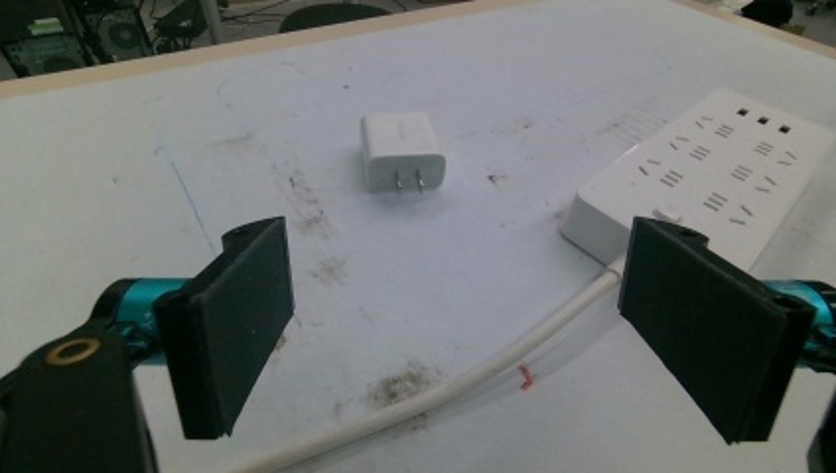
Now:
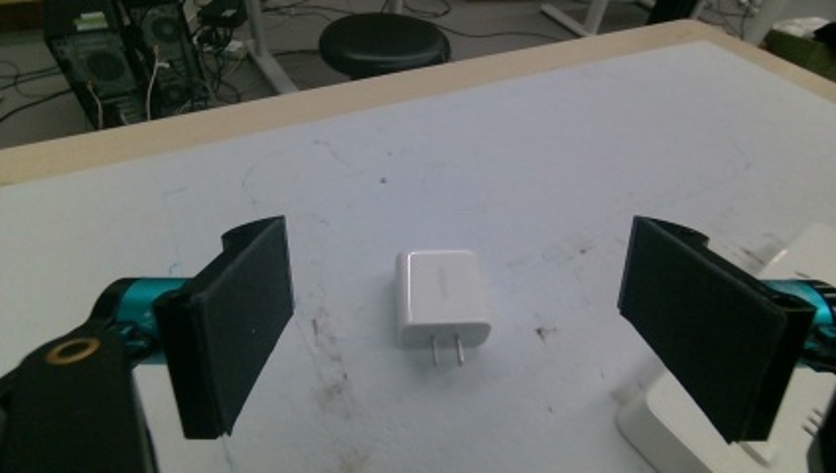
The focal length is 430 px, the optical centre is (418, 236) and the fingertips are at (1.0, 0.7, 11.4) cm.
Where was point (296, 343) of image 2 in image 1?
[277, 195]
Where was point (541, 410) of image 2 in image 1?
[494, 227]
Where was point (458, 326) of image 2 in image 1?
[417, 159]
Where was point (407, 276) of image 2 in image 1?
[370, 130]
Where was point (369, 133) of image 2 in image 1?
[330, 56]
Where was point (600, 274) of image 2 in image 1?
[542, 141]
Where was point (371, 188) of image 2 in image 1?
[335, 92]
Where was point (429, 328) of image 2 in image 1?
[392, 162]
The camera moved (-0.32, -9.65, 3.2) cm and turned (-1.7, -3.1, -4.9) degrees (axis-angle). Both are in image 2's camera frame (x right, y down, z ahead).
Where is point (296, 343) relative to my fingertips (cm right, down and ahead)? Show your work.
Match in image 1: (277, 195)
Lens distortion: small
With the camera's turn undone = (277, 195) rotated by (1.7, 3.1, 4.9) degrees = (306, 172)
Parallax in y = 172 − 343 = -171 px
Pixels from centre = 172 − 236 = -64 px
Depth = (focal length × move down − pixels from centre × move ahead) / parallax = (430 × (-9.65) − (-64) × 3.2) / (-171) = (-4149.5 − (-204.8)) / (-171) = -3944.7 / (-171) = 23.1 cm
Right of the camera = (x − centre x) × depth / focal length = (296 − 418) × 23.1 / 430 = -6.6 cm
Down from the camera = (y − centre y) × depth / focal length = (343 − 236) × 23.1 / 430 = 5.7 cm
Offset = (right, down, depth) − fingertips = (-6.6, 5.7, 23.1) − (1.0, 0.7, 11.4) = (-7.6, 5.0, 11.7) cm
Between the fingers? no
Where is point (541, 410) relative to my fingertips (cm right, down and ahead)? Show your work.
Match in image 1: (494, 227)
Lens distortion: small
With the camera's turn undone = (494, 227) rotated by (1.7, 3.1, 4.9) degrees = (519, 222)
Parallax in y = 222 − 410 = -188 px
Pixels from centre = 222 − 236 = -14 px
Depth = (focal length × move down − pixels from centre × move ahead) / parallax = (430 × (-9.65) − (-14) × 3.2) / (-188) = (-4149.5 − (-44.8)) / (-188) = -4104.7 / (-188) = 21.8 cm
Right of the camera = (x − centre x) × depth / focal length = (541 − 418) × 21.8 / 430 = 6.2 cm
Down from the camera = (y − centre y) × depth / focal length = (410 − 236) × 21.8 / 430 = 8.8 cm
Offset = (right, down, depth) − fingertips = (6.2, 8.8, 21.8) − (1.0, 0.7, 11.4) = (5.2, 8.1, 10.4) cm
Between the fingers? no
